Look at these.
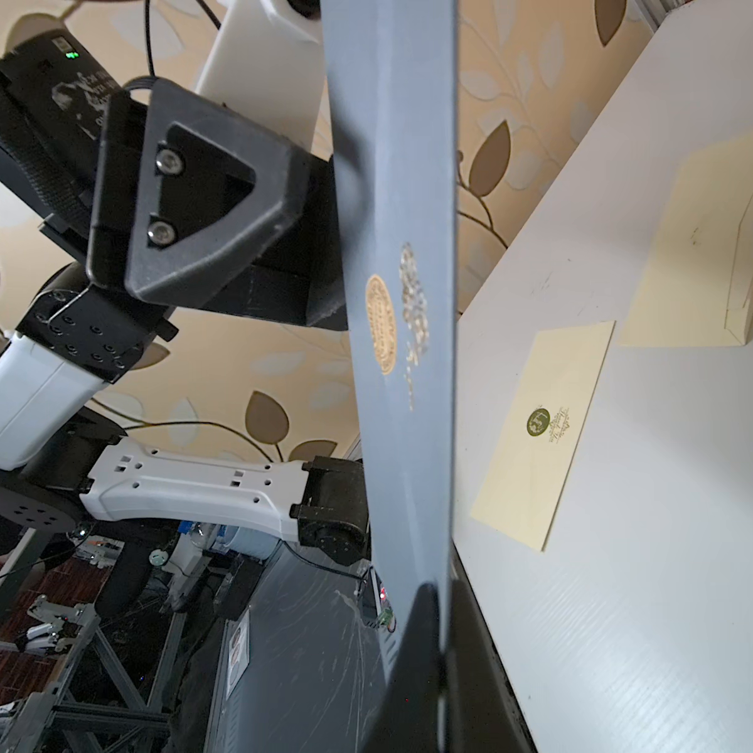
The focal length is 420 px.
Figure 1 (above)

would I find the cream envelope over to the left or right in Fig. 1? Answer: right
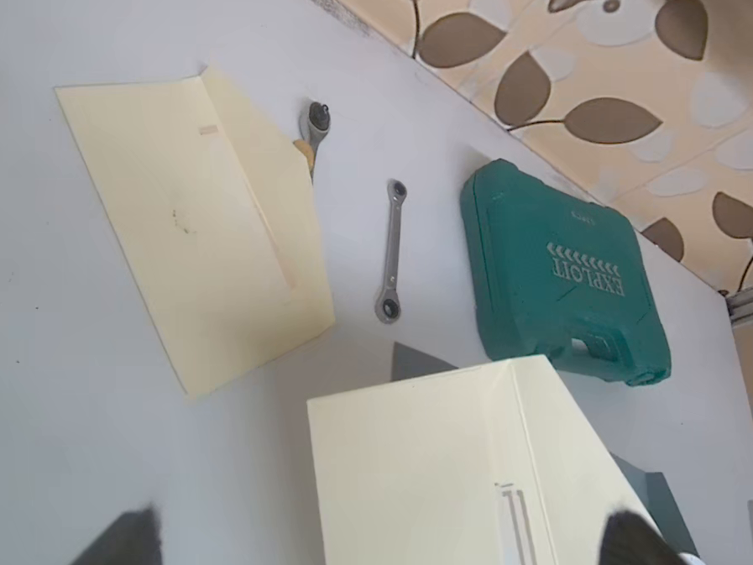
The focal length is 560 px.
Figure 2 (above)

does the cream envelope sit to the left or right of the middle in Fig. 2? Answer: left
